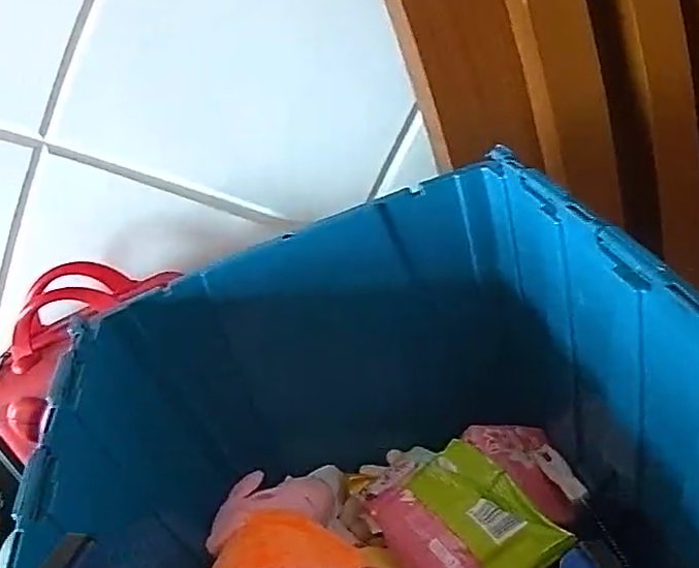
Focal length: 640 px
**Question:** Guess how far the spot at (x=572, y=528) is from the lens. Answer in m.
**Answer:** 0.440 meters.

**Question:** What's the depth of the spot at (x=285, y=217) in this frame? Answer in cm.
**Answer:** 82.6 centimeters.

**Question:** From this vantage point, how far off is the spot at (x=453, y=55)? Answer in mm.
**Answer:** 676 millimeters.

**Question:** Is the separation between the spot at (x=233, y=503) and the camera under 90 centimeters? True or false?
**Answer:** True.

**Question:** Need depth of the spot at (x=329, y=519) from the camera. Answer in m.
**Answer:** 0.522 meters.

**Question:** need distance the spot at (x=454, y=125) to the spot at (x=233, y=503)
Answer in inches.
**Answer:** 18.6 inches.

